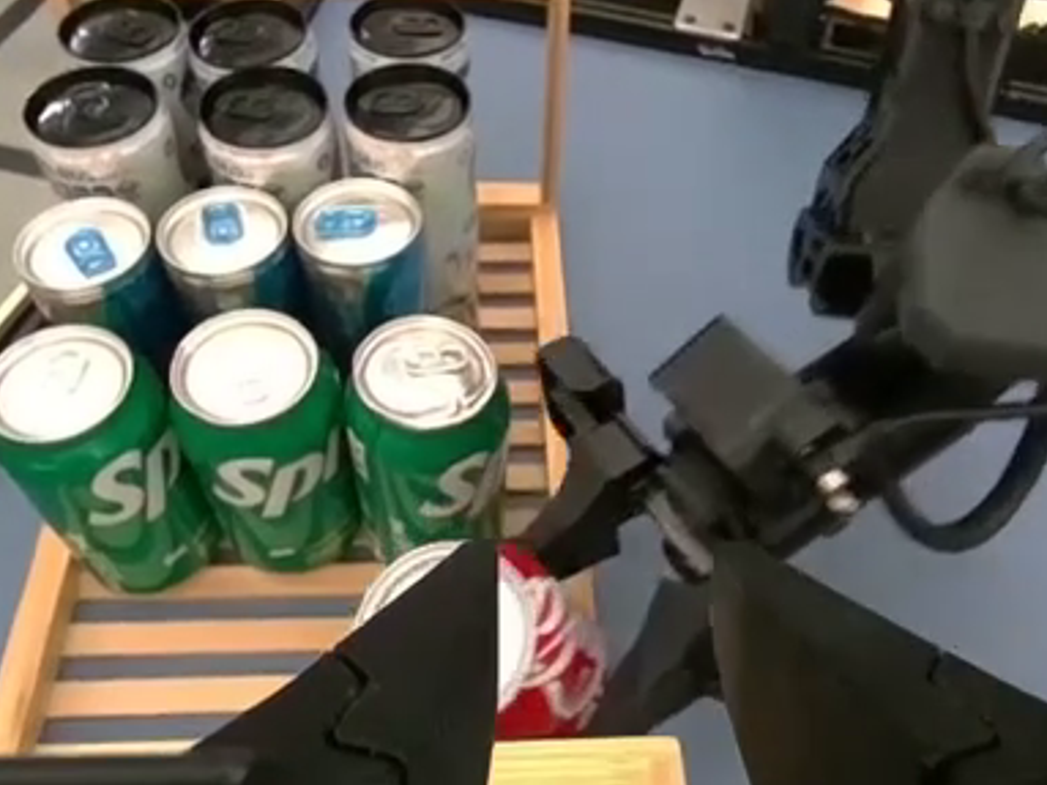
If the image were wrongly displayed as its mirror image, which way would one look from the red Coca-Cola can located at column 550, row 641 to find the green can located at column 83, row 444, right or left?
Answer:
right
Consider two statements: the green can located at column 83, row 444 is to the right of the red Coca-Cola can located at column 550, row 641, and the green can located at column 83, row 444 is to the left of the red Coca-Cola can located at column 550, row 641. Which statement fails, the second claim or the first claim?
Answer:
the first claim
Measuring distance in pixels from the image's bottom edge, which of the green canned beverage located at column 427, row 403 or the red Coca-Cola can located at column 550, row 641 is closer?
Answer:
the red Coca-Cola can
